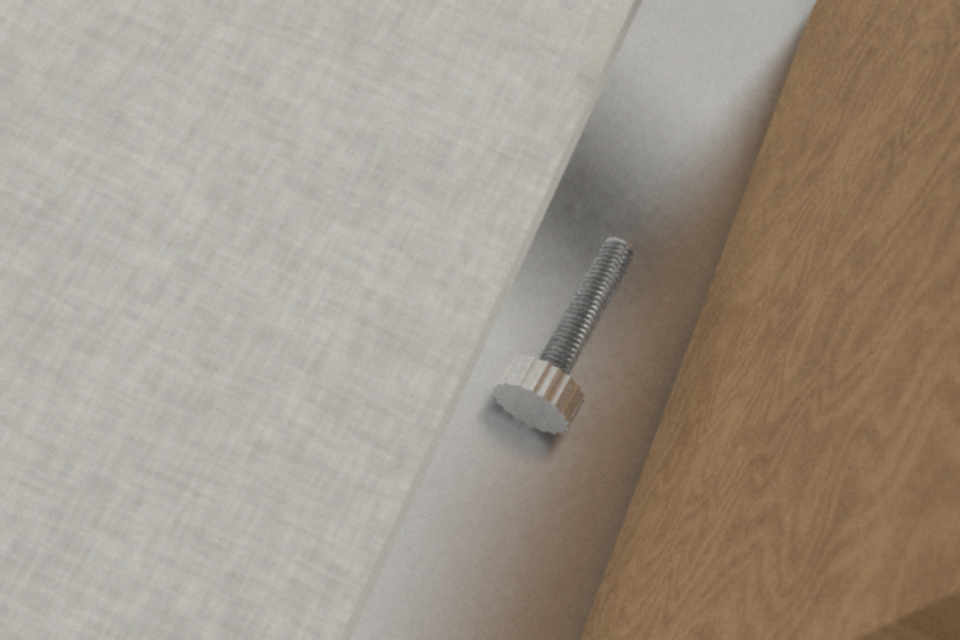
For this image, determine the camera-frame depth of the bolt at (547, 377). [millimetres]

344

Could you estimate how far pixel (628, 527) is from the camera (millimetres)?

344

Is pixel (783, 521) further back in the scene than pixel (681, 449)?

no

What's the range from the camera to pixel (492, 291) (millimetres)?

1115

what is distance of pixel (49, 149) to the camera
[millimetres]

1096

